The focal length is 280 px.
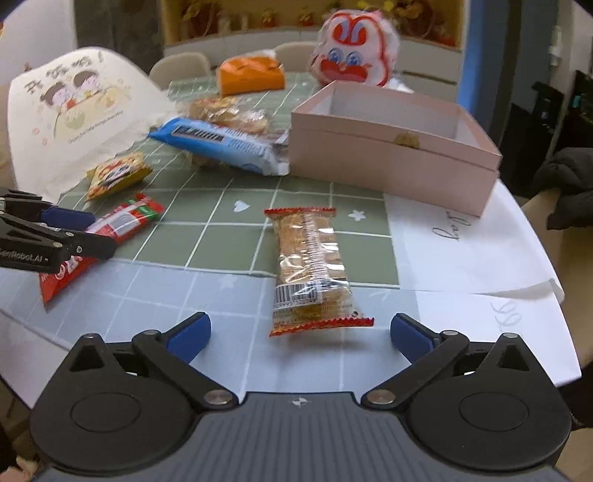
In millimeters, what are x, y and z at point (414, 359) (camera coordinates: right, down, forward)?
(48, 46, 102)

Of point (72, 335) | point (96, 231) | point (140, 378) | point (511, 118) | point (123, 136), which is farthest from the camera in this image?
point (511, 118)

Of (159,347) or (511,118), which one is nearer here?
(159,347)

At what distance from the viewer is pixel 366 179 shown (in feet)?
0.81

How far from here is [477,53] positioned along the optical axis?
2.01 meters

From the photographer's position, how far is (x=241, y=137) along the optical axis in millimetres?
265

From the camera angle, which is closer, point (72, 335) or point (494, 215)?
point (72, 335)

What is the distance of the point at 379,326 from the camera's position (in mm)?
153

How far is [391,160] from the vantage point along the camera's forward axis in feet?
0.74

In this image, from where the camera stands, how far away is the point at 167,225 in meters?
0.22

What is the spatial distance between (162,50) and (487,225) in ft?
6.05

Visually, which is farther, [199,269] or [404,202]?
[404,202]

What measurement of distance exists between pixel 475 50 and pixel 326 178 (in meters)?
3.44

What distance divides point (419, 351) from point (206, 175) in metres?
0.26

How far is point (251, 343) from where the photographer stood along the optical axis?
0.15 m

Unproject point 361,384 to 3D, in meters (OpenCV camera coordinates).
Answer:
(0.032, 0.068, 0.127)

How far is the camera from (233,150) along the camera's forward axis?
0.778 feet

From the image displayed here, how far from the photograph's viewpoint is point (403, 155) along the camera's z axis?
0.720ft

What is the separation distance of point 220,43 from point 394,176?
59.14 inches

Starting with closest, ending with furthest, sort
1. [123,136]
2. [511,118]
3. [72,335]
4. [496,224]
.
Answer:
1. [72,335]
2. [496,224]
3. [123,136]
4. [511,118]

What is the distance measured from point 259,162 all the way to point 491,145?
22.6 cm

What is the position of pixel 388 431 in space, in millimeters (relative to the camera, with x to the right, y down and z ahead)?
(18, 36, 45)

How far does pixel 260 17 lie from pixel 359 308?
176.5cm
